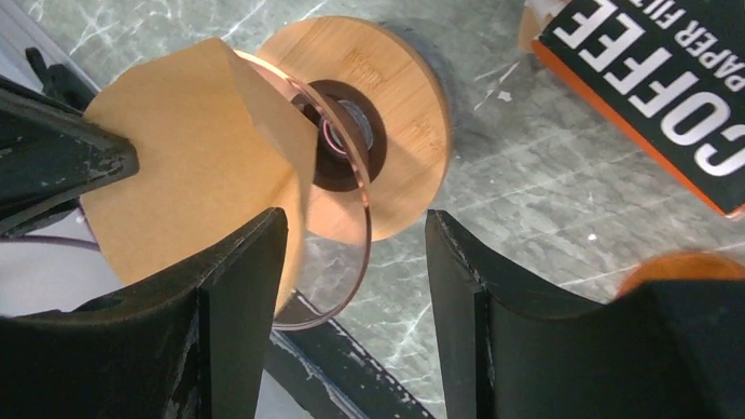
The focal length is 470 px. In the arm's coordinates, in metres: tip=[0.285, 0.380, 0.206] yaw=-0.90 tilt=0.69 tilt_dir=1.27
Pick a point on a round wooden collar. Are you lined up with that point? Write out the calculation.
Round wooden collar: pixel (335, 52)
Where the gripper would land if it went straight down: (437, 148)
Offset right in the picture: about -0.051 m
Offset up in the picture: about 0.043 m
Picture right, in the arm's axes = (cos(yaw), sin(yaw)) = (cos(-0.90), sin(-0.90)) = (0.622, -0.783)
Picture up, in the arm's axes = (-sin(yaw), cos(yaw)) = (0.783, 0.622)
Move = offset right * picture right + offset up * picture up = -0.051 * (0.622, -0.783) + 0.043 * (0.783, 0.622) = (0.002, 0.067) m
Goal = tip + move = (0.285, 0.380) + (0.002, 0.067) = (0.287, 0.447) m
Distance to move = sqrt(0.002^2 + 0.067^2) = 0.067 m
Lined up (within 0.02 m)? 0.067 >= 0.02, so no
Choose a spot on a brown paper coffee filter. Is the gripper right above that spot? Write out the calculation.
Brown paper coffee filter: pixel (223, 139)
Where the gripper would land if it went straight down: (437, 148)
Offset right in the picture: about -0.051 m
Offset up in the picture: about 0.020 m
Picture right, in the arm's axes = (cos(yaw), sin(yaw)) = (cos(-0.90), sin(-0.90)) = (0.622, -0.783)
Picture up, in the arm's axes = (-sin(yaw), cos(yaw)) = (0.783, 0.622)
Move = offset right * picture right + offset up * picture up = -0.051 * (0.622, -0.783) + 0.020 * (0.783, 0.622) = (-0.016, 0.052) m
Goal = tip + move = (0.285, 0.380) + (-0.016, 0.052) = (0.269, 0.432) m
Distance to move = sqrt((-0.016)^2 + 0.052^2) = 0.054 m
Lined up (within 0.02 m)? 0.054 >= 0.02, so no
